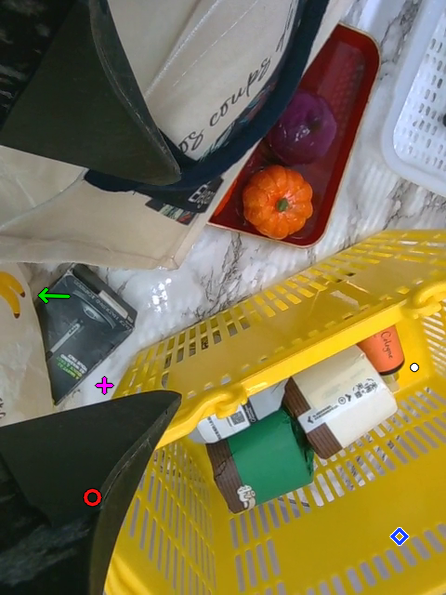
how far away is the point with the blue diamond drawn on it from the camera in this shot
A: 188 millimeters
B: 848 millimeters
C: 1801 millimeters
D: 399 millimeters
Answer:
D
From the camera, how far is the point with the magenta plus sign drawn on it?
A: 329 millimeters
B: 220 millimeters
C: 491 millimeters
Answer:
C
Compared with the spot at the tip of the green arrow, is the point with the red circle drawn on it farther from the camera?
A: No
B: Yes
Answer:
A
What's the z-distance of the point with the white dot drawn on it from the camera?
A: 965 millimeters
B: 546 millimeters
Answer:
B
